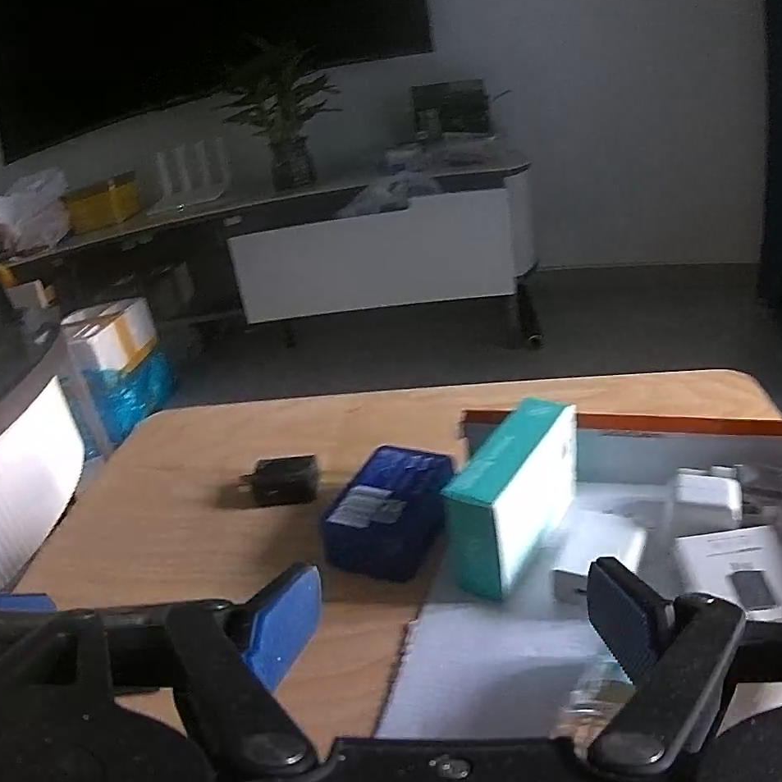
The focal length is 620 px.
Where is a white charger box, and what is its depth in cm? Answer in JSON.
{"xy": [743, 566], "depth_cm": 27.6}
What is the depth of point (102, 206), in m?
1.362
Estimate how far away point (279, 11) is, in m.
1.218
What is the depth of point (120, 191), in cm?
138.6
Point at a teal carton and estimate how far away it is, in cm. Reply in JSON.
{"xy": [519, 485], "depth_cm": 29.7}
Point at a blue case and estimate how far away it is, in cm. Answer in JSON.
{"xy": [382, 525], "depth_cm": 33.6}
